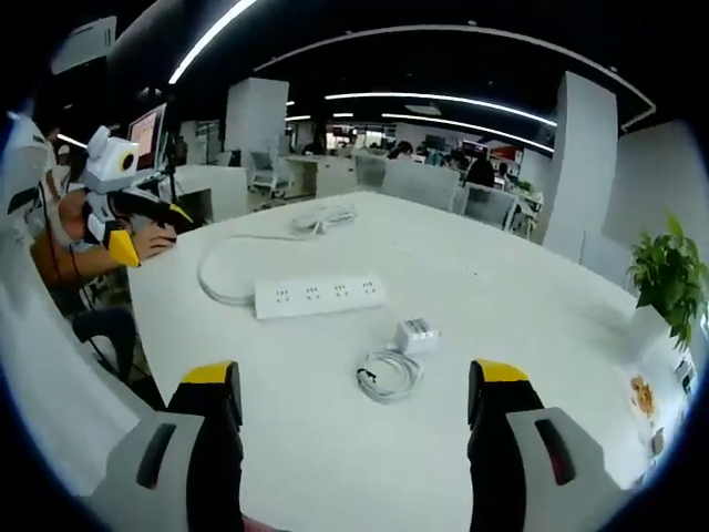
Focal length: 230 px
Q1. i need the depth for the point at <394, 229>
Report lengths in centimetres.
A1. 71.1

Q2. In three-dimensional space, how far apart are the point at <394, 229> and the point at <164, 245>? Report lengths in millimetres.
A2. 666

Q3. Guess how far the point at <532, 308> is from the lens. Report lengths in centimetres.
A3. 38.8

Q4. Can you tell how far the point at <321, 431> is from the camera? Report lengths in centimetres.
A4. 18.3

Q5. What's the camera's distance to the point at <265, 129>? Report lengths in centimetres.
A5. 371.5

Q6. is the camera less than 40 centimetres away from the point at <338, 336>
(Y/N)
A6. Y.

